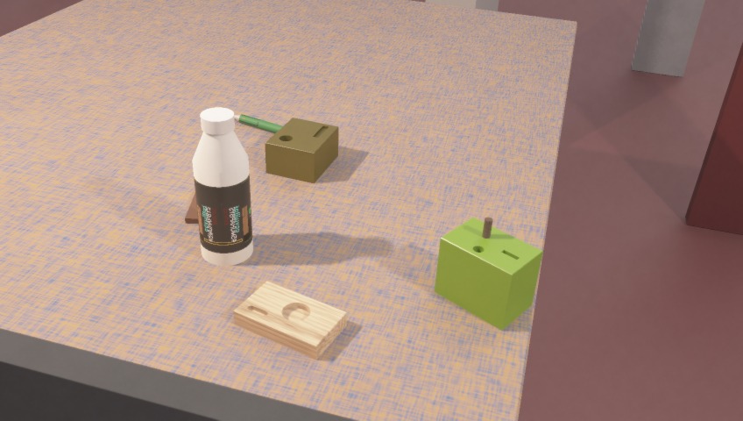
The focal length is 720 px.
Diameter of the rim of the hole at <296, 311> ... 0.025m
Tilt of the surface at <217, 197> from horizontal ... 90°
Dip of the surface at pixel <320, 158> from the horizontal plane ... 90°
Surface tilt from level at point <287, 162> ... 90°
